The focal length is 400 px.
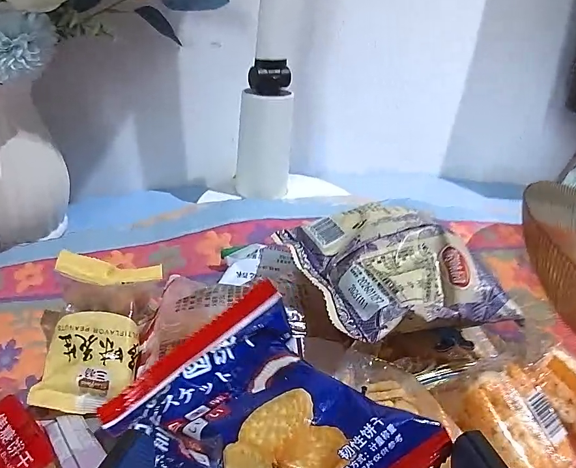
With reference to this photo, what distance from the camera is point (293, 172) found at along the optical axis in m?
0.457

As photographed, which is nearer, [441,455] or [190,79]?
[441,455]

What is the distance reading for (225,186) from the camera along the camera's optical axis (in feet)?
1.292

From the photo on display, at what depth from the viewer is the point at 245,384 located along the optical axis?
129mm

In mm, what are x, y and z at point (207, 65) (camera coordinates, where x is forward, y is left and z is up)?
(367, 77, 169)

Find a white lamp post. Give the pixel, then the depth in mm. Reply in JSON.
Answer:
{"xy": [266, 139], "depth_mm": 343}

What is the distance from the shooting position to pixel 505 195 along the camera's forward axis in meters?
0.504

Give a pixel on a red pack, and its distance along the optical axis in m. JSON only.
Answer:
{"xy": [17, 458], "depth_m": 0.138}

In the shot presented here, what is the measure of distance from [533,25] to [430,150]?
9.38 inches

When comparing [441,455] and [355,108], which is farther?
[355,108]

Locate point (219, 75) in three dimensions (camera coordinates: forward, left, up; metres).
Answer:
(0.376, 0.067, 0.160)

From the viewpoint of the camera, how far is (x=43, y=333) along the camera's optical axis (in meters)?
0.223

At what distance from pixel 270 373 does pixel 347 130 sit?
36.7 centimetres

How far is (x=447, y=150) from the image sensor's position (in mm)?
494

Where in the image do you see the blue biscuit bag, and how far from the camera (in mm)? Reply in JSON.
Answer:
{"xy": [282, 438], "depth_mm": 97}

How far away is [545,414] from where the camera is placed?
0.520 feet

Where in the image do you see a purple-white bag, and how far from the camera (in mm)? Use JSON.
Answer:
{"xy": [398, 269], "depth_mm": 192}

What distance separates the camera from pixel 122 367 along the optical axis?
0.579 feet

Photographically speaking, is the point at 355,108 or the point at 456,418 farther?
the point at 355,108

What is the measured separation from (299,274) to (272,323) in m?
0.058

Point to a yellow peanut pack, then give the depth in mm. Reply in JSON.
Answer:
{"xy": [93, 359], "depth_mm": 174}

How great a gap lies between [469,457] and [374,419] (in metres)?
0.029
